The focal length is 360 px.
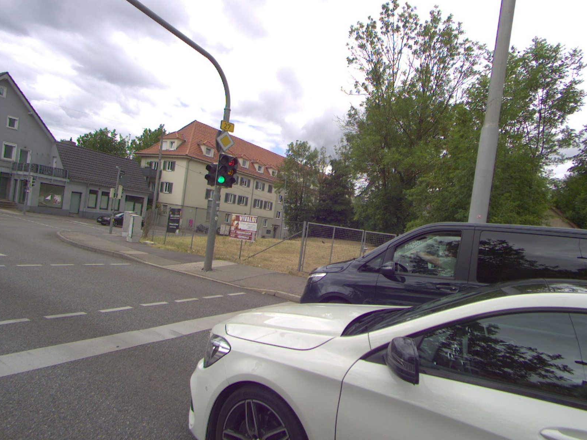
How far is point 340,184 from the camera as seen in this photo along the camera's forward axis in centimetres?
4603

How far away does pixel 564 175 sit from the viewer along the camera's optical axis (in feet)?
62.5

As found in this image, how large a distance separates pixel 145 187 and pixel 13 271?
38.5 m

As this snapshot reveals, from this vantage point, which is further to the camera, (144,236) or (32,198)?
(32,198)

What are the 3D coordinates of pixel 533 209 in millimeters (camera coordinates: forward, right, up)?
(10502, 7187, 316)

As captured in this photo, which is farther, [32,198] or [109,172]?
[109,172]

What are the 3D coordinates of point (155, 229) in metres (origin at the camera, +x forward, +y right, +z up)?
(17.16, -6.42, -0.43)

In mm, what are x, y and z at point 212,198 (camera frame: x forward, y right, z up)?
(52893, -11550, 2891)

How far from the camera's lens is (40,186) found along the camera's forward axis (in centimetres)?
3480

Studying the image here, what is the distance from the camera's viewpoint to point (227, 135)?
34.2 ft

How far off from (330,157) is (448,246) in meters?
41.9

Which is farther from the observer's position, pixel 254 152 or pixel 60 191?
pixel 254 152

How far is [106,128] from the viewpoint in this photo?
4990 cm

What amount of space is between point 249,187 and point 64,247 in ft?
153

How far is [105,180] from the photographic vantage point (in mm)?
40095

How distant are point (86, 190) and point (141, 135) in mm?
23542

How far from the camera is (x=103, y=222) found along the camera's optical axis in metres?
34.3

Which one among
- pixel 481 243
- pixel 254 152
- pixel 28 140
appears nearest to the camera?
pixel 481 243

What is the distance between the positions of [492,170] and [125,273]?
907 cm

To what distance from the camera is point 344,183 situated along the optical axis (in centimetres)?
4447

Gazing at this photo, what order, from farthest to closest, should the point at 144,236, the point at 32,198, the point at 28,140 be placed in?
1. the point at 28,140
2. the point at 32,198
3. the point at 144,236

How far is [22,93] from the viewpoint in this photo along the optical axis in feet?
118

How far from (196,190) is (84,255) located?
130ft
